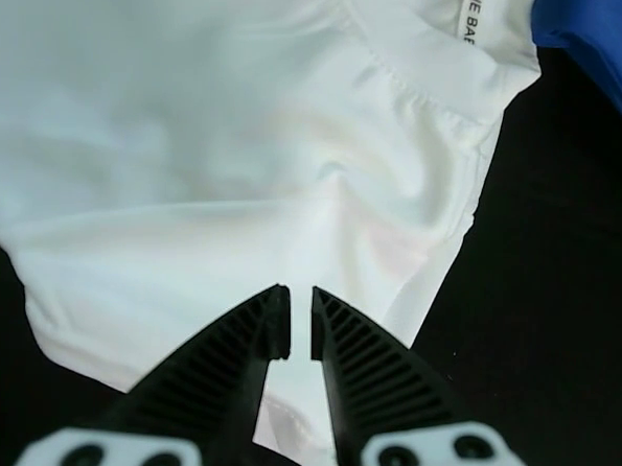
<question>At what distance from the camera does the collar near 436,54 appear? In inches, please.</question>
<answer>roughly 7.1 inches</answer>
<question>Could you figure out which of point 332,142 and point 433,414 is farther away?</question>
<answer>point 332,142</answer>
<question>Say whether the white shirt near 186,138 is located less than 3 inches from the camera that shot this.</question>
<answer>no</answer>
<question>What's the straight distance from the white shirt near 186,138 over to the collar near 436,54? In inches, please.</question>
<answer>roughly 3.9 inches</answer>
<question>How far would I have to move to get from point 355,259 to point 332,142 in a straight line? In inches, please.</question>
<answer>roughly 1.8 inches</answer>
<question>camera to point 429,183 distance pls
In inches, please.</question>
<answer>roughly 7.2 inches</answer>
<question>Give me the range from the camera to point 467,75. In inches, please.</question>
<answer>roughly 7.1 inches</answer>
